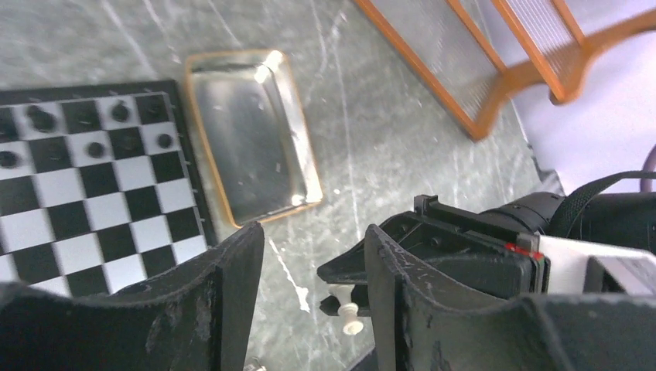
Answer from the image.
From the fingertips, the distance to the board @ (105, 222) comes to 27.4 cm.
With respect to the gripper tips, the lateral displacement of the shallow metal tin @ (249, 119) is 9.3 cm left.
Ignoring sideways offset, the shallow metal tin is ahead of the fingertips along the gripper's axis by 24.7 cm.
